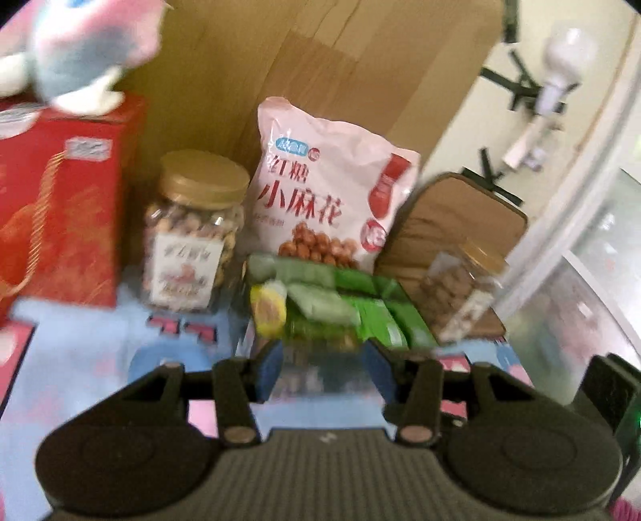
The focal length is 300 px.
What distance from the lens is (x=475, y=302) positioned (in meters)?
0.393

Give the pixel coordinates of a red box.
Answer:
[60,200]

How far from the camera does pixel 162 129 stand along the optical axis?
260 mm

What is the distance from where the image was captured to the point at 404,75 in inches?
11.73

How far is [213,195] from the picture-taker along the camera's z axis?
22.8 cm

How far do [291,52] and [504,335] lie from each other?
2.169 ft

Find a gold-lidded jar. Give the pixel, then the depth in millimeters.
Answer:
(192, 233), 238 millimeters

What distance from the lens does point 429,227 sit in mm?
472

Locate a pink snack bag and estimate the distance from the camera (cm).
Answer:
(329,192), 32.0 cm

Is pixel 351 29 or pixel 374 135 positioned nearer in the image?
pixel 351 29

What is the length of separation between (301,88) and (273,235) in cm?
17.0

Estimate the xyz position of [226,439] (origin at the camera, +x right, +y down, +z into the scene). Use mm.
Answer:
(-23, 36, 57)

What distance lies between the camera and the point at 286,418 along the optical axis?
0.835 ft

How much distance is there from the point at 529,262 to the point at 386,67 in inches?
22.46

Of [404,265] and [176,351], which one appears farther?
[404,265]

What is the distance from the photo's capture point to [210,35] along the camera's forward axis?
0.210m

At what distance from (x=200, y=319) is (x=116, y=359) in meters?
0.105

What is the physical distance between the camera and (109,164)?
6.32 inches

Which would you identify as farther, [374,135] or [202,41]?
[374,135]

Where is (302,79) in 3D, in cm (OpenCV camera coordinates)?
(-2.8, -21.5, 27.5)
